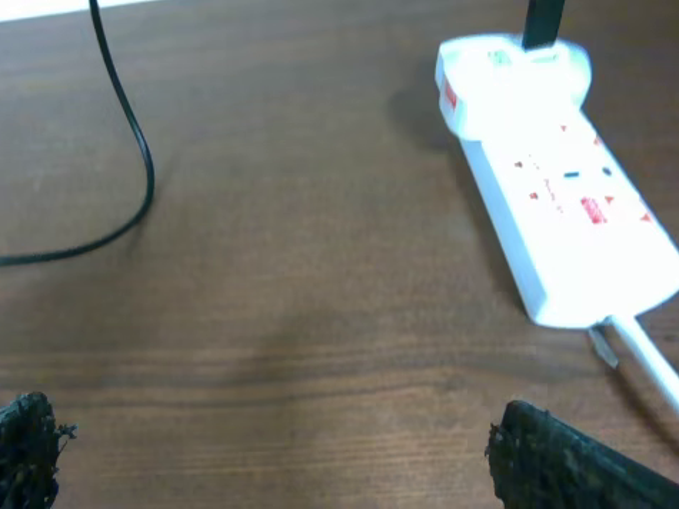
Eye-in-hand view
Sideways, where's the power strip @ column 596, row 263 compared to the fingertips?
5.3 in right

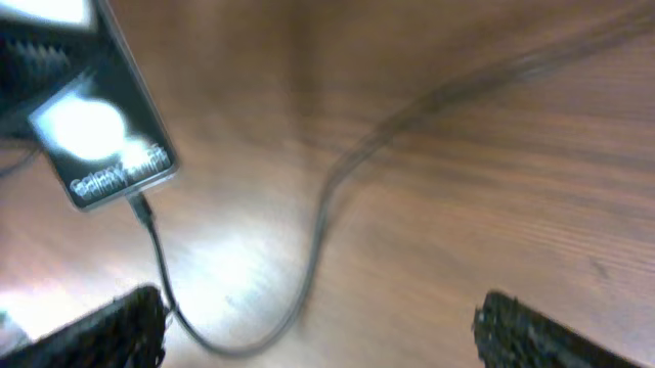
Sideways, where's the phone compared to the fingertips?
5.4 in left

